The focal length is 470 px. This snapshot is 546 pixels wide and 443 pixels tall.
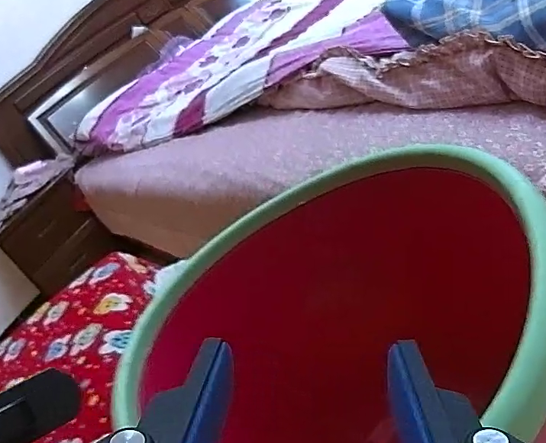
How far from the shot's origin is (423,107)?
1.902 feet

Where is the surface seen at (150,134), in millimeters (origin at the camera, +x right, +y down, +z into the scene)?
(-390, -275, 1450)

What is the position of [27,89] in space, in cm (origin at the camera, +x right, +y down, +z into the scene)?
(-115.5, -61.1, 192.9)

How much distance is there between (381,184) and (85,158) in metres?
1.861

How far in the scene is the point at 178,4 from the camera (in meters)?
2.328

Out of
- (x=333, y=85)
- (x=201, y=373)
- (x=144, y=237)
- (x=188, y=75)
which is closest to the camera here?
(x=201, y=373)

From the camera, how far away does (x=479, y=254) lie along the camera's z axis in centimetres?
26.3

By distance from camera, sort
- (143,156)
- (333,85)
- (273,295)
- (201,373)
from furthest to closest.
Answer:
1. (143,156)
2. (333,85)
3. (273,295)
4. (201,373)

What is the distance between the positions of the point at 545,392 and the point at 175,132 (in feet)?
4.190

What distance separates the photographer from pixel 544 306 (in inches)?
5.71

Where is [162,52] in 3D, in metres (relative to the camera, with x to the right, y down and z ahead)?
(-0.555, -0.830, 2.178)

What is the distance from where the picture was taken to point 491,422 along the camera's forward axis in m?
0.130

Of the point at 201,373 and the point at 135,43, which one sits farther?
the point at 135,43

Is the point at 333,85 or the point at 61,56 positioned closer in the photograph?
the point at 333,85

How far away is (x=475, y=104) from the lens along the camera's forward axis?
514 mm

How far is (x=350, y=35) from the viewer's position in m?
0.774

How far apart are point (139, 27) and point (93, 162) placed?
0.820 meters

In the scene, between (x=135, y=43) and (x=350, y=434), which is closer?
(x=350, y=434)

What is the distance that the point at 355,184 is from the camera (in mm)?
307

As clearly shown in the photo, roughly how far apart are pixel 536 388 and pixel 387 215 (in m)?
0.182

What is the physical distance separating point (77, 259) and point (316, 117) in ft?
4.584

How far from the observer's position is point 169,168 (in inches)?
43.43

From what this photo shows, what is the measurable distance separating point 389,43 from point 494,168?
524 millimetres
